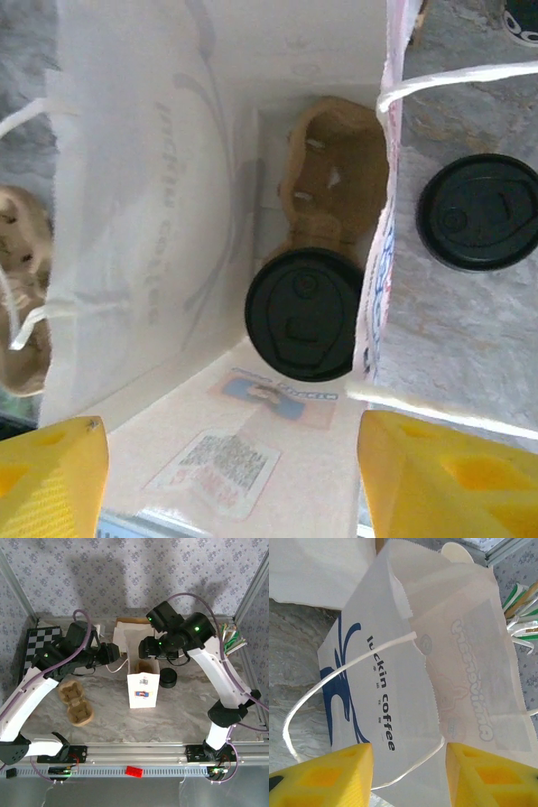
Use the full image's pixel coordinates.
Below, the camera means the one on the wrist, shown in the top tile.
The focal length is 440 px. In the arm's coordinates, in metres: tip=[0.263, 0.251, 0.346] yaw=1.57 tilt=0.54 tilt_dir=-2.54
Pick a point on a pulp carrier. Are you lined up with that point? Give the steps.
Pulp carrier: at (336, 168)
Where the gripper would land: (328, 326)
Offset right in the image ≈ -0.004 m
Offset up in the image ≈ 0.123 m
Image right, in the arm's axes = (cos(yaw), sin(yaw)) = (cos(1.57), sin(1.57)) = (0.001, 1.000)
Image up, in the arm's axes = (-sin(yaw), cos(yaw)) = (-1.000, 0.001)
Move = offset right × image right + offset up × image up = -0.004 × (0.001, 1.000) + 0.123 × (-1.000, 0.001) = (-0.123, -0.004) m
New position = tip + move = (0.263, 0.251) + (-0.123, -0.004) = (0.140, 0.247) m
Length of the move = √((-0.123)² + (-0.004)²) = 0.123 m
Lined up (within 0.02 m)? 0.123 ≥ 0.02, so no
